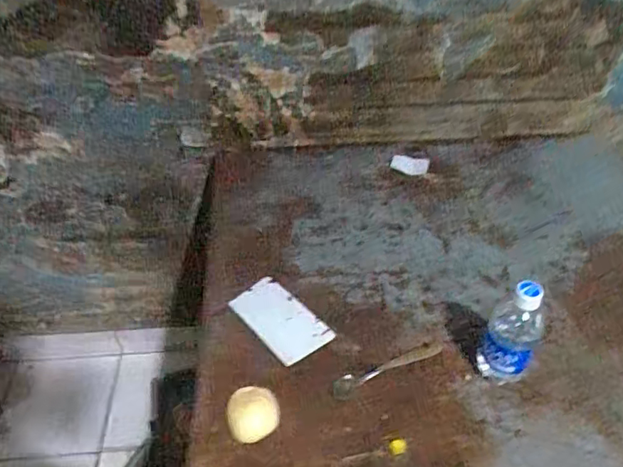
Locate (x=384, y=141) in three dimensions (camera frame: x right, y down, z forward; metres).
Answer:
(0.150, -0.191, 1.115)

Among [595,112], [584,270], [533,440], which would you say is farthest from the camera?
[595,112]

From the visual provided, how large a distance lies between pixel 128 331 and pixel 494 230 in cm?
118.7

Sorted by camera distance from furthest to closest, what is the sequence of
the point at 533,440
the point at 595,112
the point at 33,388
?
the point at 33,388 > the point at 595,112 > the point at 533,440

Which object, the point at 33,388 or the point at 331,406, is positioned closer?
the point at 331,406

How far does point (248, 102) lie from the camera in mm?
1026

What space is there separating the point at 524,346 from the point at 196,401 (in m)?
0.948

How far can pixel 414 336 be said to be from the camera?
2.520 ft

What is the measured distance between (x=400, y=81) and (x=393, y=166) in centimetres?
15.9

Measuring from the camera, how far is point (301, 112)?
106.5cm

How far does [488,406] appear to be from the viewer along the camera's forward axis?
69.5 centimetres

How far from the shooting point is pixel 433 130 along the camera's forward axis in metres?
1.097

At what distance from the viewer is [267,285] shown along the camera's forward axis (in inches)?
32.28

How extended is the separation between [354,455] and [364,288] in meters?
0.261

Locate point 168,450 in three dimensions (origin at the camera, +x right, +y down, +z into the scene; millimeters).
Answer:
(-361, 546, 1358)

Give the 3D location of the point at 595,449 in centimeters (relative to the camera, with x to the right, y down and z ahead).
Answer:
(34.2, 26.0, 64.8)

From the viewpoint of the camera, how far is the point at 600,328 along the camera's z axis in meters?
0.781

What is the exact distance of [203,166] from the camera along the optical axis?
1.121 metres

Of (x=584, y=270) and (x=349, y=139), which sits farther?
(x=349, y=139)

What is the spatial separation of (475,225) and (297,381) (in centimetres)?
41.4

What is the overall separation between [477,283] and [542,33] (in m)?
0.458

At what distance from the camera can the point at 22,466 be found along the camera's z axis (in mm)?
1432
